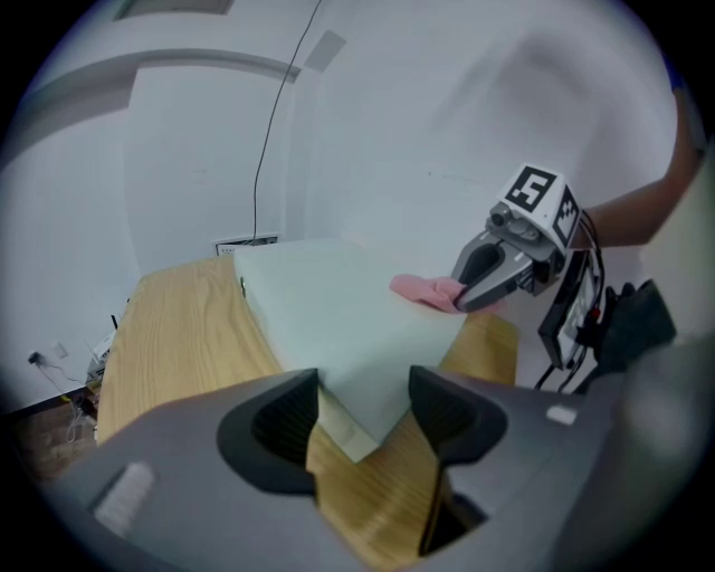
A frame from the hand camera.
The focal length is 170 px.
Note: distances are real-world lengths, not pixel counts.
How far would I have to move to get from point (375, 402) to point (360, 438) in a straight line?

23 mm

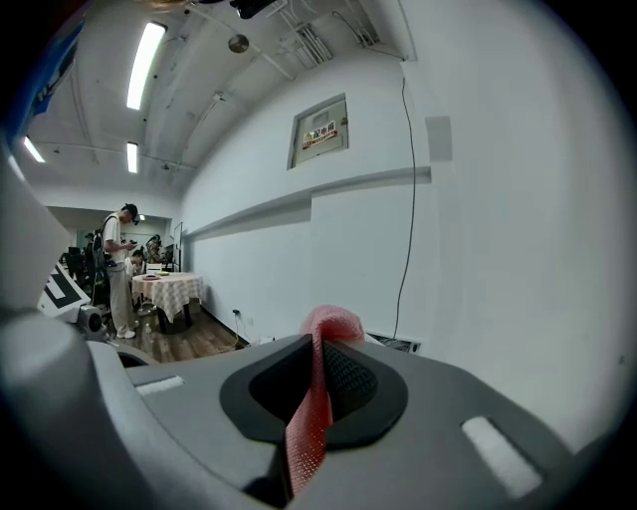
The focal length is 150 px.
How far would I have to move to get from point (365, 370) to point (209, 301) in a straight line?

2773 mm

